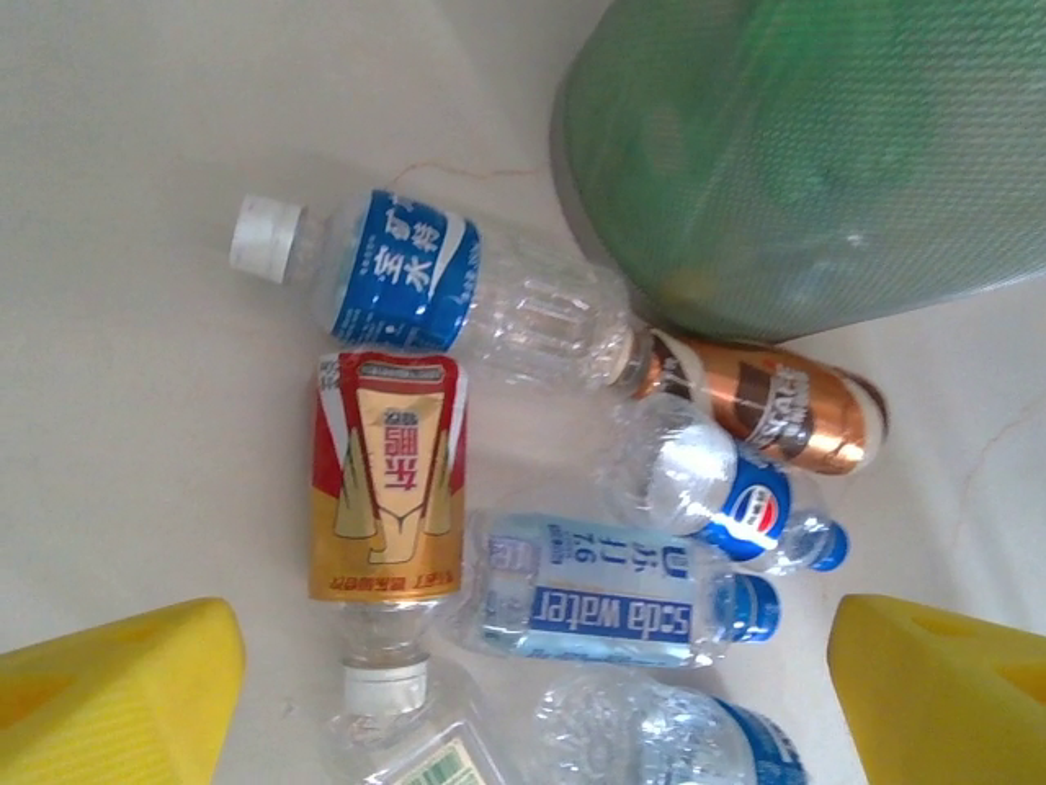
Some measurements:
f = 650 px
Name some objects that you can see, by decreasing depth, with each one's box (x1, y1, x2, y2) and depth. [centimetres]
1. bottle with gold label: [616, 329, 887, 474], 31.7 cm
2. clear bottle blue label: [693, 443, 791, 561], 29.3 cm
3. soda water bottle: [600, 392, 848, 574], 27.4 cm
4. clear bottle blue label: [489, 517, 696, 667], 25.3 cm
5. soda water bottle: [534, 669, 807, 785], 24.9 cm
6. soda water bottle: [445, 514, 780, 667], 24.3 cm
7. clear bottle blue label: [332, 190, 481, 352], 23.8 cm
8. green mesh trash bin: [552, 0, 1046, 340], 23.7 cm
9. clear plastic bottle: [230, 190, 633, 389], 23.5 cm
10. bottle with gold label: [309, 352, 467, 667], 22.7 cm
11. clear plastic bottle: [327, 646, 523, 785], 22.2 cm

